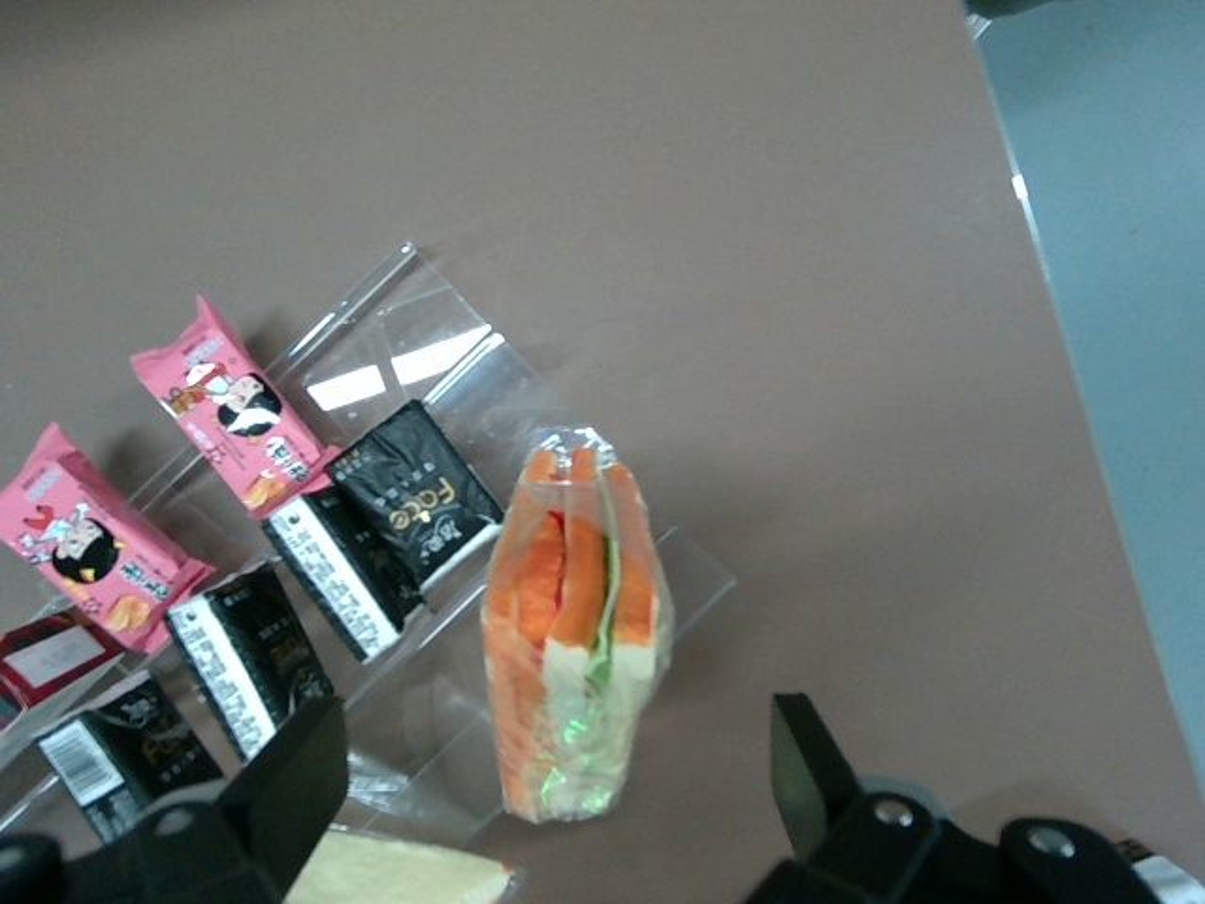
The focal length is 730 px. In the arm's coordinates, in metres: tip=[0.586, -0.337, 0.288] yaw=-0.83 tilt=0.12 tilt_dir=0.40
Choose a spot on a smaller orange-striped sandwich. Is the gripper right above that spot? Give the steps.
Smaller orange-striped sandwich: at (571, 633)
Spot straight below the gripper: (569, 645)
Offset right in the picture: about 0.001 m
Offset up in the picture: about 0.004 m
Picture right, in the arm's axes = (cos(yaw), sin(yaw)) = (cos(-0.83), sin(-0.83)) = (0.675, -0.738)
Picture up, in the arm's axes = (-sin(yaw), cos(yaw)) = (0.738, 0.675)
Move = offset right * picture right + offset up * picture up = 0.001 * (0.675, -0.738) + 0.004 * (0.738, 0.675) = (0.004, 0.002) m
New position = tip + move = (0.586, -0.337) + (0.004, 0.002) = (0.590, -0.335) m
Distance to move = sqrt(0.004^2 + 0.002^2) = 0.004 m
Lined up (within 0.02 m)? 0.004 < 0.02, so yes
